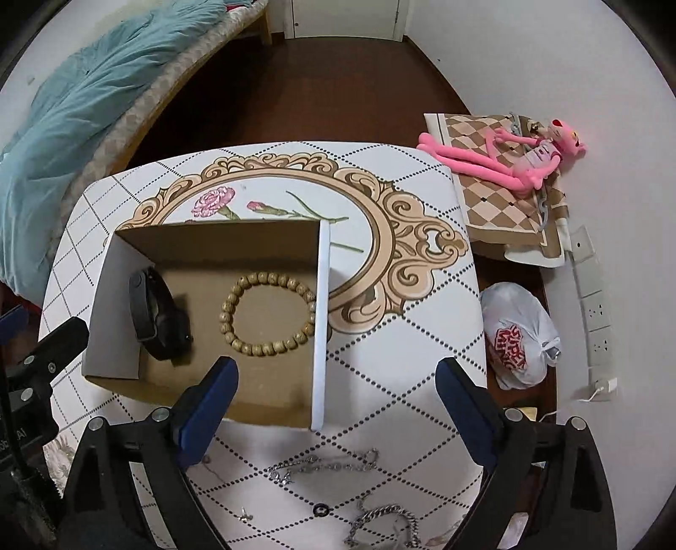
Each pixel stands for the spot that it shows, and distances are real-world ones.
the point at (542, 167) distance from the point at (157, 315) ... 733 millimeters
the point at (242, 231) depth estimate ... 162 millimeters
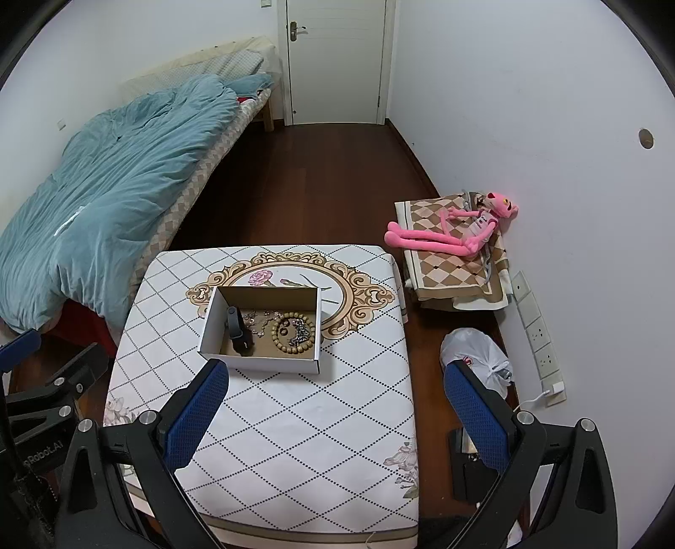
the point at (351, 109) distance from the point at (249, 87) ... 1009 millimeters
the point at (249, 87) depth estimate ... 1317 millimeters
